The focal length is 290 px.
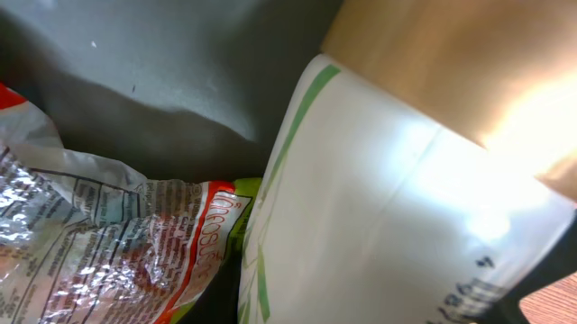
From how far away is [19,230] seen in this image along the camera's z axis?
6.8 cm

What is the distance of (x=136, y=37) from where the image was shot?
93 millimetres

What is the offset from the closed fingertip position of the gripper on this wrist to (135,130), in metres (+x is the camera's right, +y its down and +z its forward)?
(-0.058, -0.046, 0.016)

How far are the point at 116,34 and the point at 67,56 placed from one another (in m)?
0.02

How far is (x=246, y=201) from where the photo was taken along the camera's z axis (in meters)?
0.09

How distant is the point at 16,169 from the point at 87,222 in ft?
0.06

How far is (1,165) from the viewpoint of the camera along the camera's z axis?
6.1cm

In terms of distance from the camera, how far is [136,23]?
91 mm

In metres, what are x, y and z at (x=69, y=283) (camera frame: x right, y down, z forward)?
(-0.055, 0.030, 0.073)

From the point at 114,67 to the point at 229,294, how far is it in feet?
0.27

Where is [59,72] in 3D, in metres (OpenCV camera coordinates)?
(-0.078, -0.031, 0.098)

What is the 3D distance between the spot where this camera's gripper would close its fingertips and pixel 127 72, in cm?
8.5

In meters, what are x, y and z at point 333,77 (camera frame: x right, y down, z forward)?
(0.011, -0.022, 0.075)

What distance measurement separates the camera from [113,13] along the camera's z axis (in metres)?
0.09

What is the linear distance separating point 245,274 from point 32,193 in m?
0.05

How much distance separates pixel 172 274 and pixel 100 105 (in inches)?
2.67

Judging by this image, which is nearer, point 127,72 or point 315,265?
point 315,265

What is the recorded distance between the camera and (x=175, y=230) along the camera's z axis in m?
0.08

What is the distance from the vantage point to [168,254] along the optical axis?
7.9cm

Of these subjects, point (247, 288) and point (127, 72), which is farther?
point (127, 72)

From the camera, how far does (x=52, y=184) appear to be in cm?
6.7
